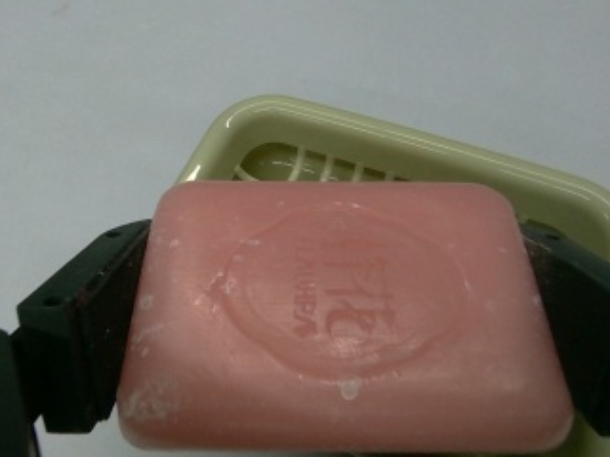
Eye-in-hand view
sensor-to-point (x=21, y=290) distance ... 14.4 cm.
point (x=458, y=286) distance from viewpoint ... 7.3 cm.
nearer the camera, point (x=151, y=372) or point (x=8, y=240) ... Point (x=151, y=372).
